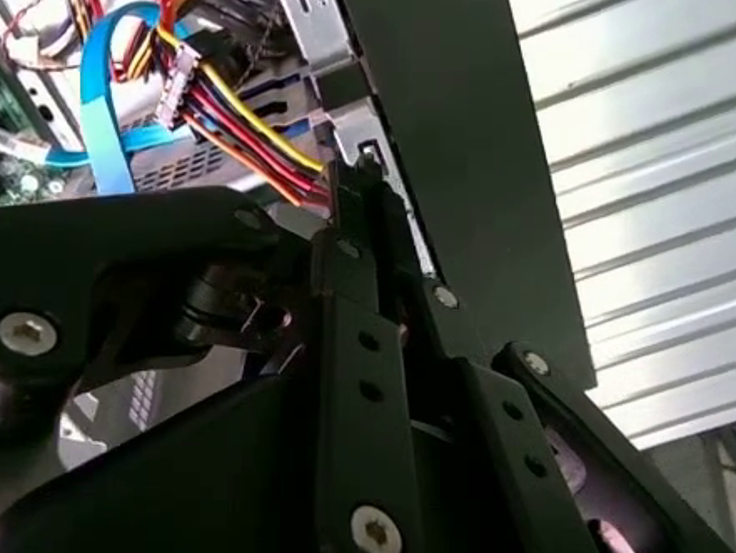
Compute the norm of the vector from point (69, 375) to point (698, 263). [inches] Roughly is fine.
17 inches
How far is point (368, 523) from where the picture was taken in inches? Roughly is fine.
3 inches
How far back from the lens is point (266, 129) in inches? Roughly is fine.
6 inches
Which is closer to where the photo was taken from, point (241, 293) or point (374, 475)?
point (374, 475)
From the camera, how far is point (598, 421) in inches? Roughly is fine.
5 inches
